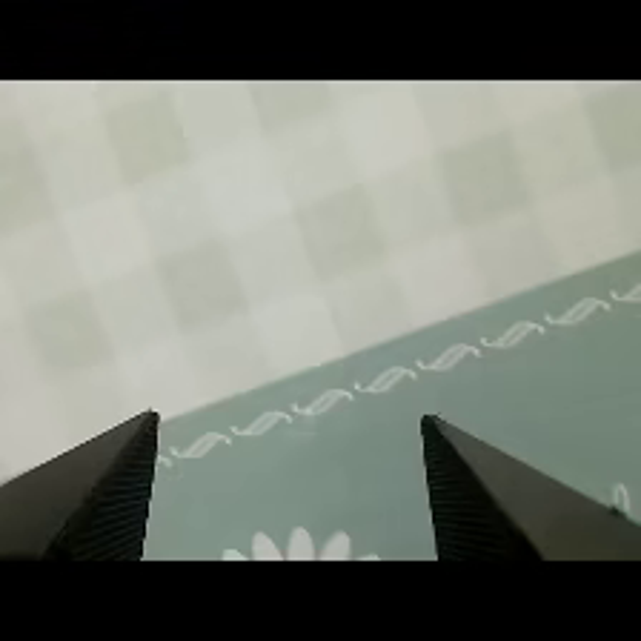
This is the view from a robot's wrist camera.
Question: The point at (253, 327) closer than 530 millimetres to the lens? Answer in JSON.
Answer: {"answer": true}

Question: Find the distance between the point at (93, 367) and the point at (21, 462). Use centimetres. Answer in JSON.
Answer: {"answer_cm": 6.5}

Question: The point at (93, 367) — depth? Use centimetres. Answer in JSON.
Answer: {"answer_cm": 36.4}

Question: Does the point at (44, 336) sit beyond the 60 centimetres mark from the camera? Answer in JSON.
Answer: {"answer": false}

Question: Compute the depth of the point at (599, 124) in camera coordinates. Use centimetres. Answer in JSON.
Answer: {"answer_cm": 34.1}

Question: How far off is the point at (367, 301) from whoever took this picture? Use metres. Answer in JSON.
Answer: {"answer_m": 0.353}

